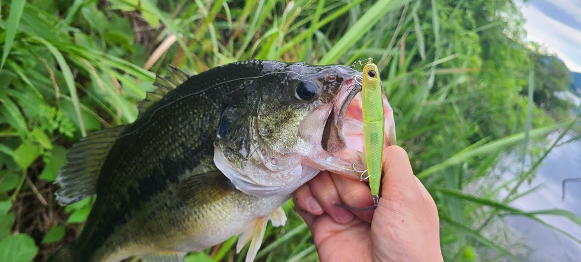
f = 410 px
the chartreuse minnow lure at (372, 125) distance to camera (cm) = 26.2
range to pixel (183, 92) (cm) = 34.1
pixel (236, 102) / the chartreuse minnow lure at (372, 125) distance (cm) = 11.4
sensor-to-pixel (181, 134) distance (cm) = 33.9
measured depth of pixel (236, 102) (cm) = 32.2
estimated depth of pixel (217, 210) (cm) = 34.5
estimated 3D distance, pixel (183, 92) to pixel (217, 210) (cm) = 10.2
